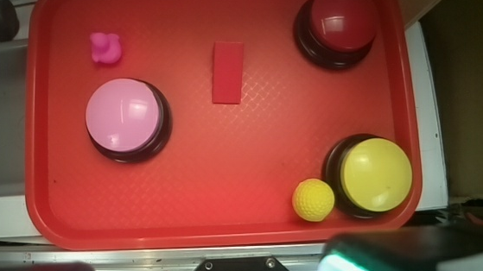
Prompt: If this photo were mirrored left to right, would the red button near (344, 17) end up on the left half?
Response: yes

Prompt: If the photo were rotated 90 degrees clockwise, which would be further right: the yellow ball or the red button near (344, 17)?
Response: the red button

Prompt: Which way do you tap the yellow button near (375, 174), left or right in this view, to open the gap between it and the red wedge?
Response: right

Prompt: Is the pink duck lost if only the right half of the frame is kept?
Response: yes

Prompt: If the aim is to nudge the pink button near (123, 118) so it ends up further from the red button near (344, 17), should the gripper contact the pink button near (123, 118) on its right or left side from the camera's perspective?
Response: right

Prompt: If a grasp were aimed at the exact centre of this view, on which side of the pink duck would the gripper close, right or left?
Response: right

